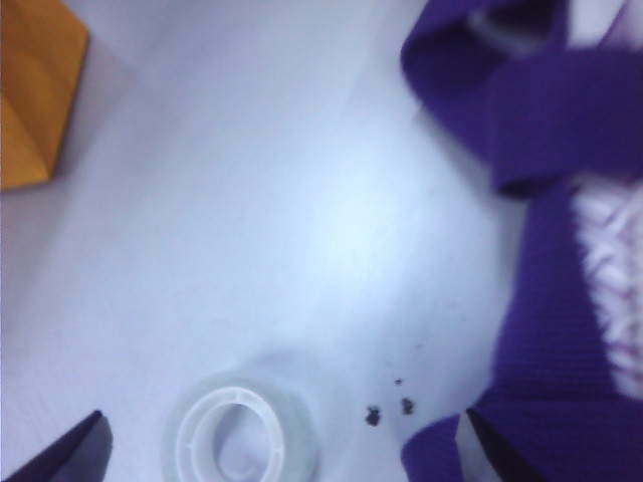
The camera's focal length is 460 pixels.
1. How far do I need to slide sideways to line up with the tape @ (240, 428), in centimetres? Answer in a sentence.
With respect to the gripper tips, the lateral displacement of the tape @ (240, 428) is 2.2 centimetres to the left.
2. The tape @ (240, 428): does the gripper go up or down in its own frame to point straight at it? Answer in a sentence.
To aim directly at the tape @ (240, 428), the end effector must shift, in its own frame, down.
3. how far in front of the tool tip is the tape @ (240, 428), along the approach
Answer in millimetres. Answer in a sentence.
The gripper's remaining advance to be level with the tape @ (240, 428) is 40 millimetres.
